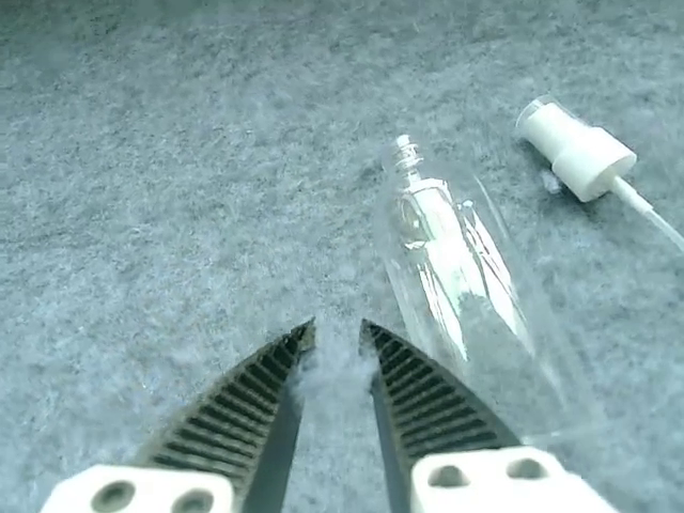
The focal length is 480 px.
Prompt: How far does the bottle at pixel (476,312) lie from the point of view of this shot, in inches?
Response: about 6.7 in

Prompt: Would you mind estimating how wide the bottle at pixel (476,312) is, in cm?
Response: about 4.9 cm

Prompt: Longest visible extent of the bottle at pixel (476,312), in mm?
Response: about 129 mm

